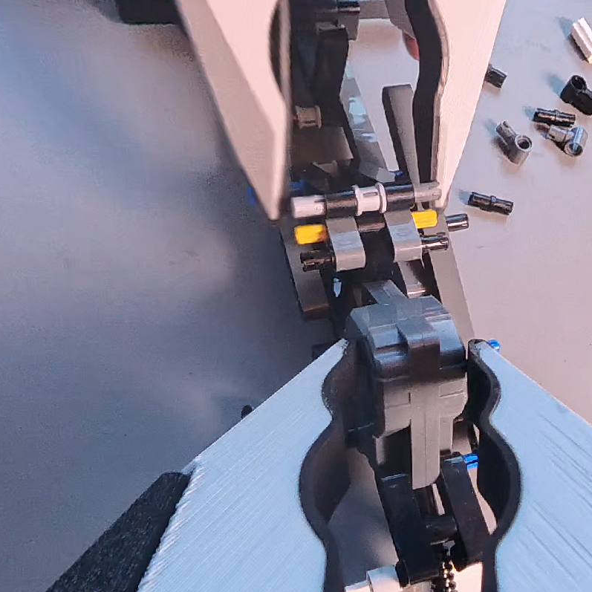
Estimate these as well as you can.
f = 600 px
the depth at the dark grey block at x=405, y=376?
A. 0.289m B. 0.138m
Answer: B. 0.138m
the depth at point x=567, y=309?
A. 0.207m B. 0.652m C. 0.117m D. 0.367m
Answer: A. 0.207m
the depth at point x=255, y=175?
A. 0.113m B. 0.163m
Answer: B. 0.163m
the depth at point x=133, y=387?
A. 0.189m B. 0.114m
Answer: A. 0.189m
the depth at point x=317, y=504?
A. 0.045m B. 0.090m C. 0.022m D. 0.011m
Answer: B. 0.090m
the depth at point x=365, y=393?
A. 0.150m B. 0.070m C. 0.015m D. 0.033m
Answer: A. 0.150m
